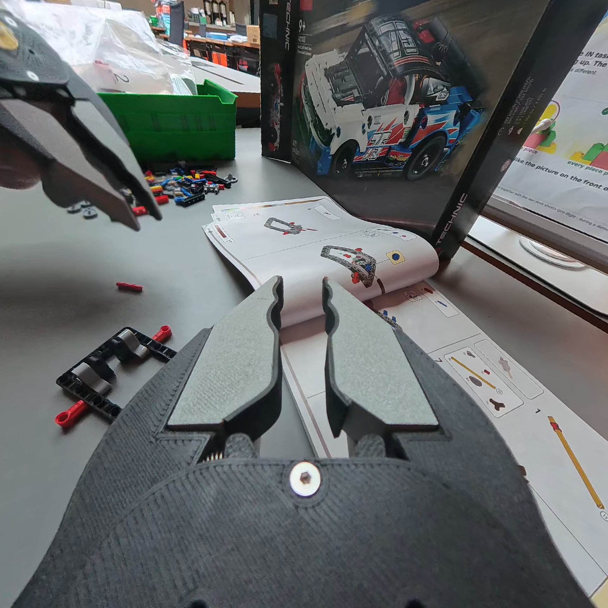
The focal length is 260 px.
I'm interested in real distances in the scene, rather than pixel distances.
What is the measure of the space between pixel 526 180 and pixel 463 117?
0.404 feet

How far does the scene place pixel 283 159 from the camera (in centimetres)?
54.1

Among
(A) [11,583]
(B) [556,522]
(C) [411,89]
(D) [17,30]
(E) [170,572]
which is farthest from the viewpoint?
(C) [411,89]

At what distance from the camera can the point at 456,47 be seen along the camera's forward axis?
0.713 feet

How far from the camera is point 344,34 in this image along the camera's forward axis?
322mm

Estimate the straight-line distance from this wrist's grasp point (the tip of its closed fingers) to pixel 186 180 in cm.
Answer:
36.5

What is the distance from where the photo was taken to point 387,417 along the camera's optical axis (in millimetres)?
65

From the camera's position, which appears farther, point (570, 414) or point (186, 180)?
point (186, 180)

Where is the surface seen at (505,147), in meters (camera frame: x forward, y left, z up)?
(0.232, -0.183, 0.143)

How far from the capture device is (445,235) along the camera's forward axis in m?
0.29

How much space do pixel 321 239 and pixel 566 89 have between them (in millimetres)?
296

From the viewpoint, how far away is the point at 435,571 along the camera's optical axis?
39 mm

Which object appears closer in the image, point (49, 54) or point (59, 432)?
point (59, 432)

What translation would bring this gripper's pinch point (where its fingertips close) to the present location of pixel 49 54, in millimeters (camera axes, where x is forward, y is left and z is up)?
(43, 194, 177)

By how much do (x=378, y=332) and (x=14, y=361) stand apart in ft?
0.85

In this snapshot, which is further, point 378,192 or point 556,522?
point 378,192

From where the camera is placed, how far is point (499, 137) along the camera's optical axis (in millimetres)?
220

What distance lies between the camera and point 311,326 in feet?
0.75

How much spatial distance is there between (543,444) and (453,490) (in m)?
0.20

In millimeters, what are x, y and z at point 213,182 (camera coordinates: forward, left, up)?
(426, 151, 203)

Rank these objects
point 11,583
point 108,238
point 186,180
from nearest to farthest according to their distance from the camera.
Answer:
point 11,583 < point 108,238 < point 186,180

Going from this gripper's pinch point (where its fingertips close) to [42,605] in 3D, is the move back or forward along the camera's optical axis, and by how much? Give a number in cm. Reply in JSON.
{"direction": "back", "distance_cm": 11.4}

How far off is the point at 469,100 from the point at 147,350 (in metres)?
0.34

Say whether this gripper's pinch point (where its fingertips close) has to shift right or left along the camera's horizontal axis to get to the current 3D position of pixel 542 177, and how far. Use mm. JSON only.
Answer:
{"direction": "right", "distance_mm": 257}

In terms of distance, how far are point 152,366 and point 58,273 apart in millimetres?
161

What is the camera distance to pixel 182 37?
2.40 metres

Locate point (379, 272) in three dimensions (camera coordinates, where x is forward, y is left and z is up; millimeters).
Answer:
(239, -71, 30)
